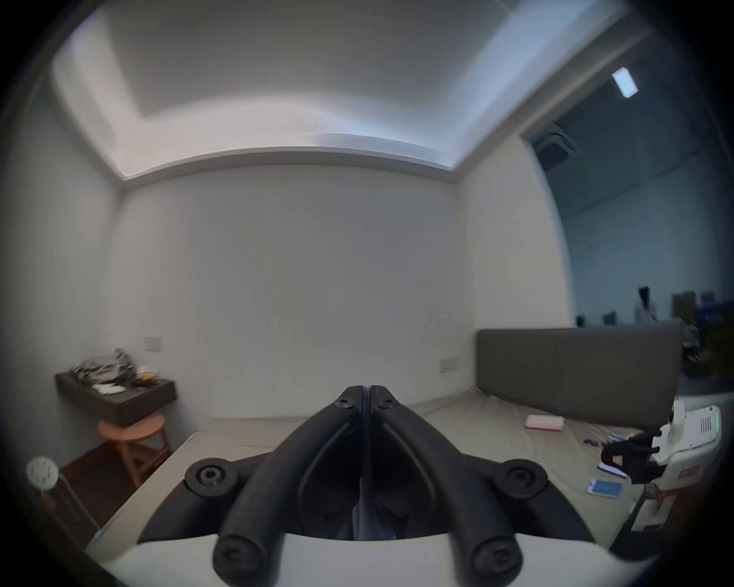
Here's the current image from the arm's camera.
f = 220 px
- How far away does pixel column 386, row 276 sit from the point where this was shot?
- About 1.503 m
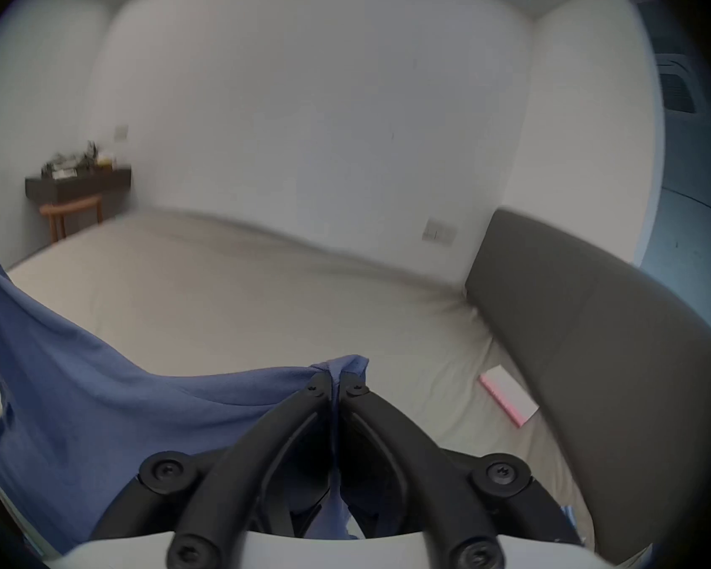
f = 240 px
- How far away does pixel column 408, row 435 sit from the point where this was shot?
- About 0.064 m
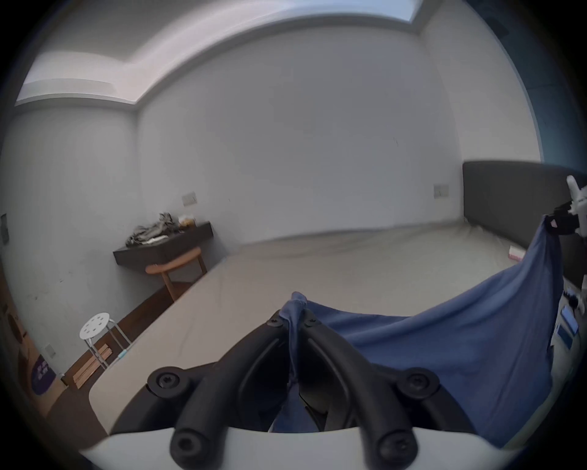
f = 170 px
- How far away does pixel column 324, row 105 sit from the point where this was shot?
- About 1.029 m
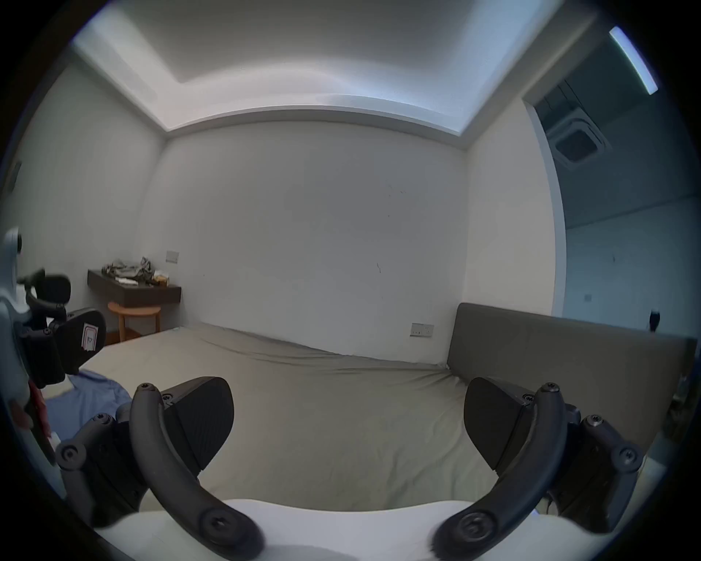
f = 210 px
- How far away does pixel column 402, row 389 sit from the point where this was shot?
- About 0.991 m
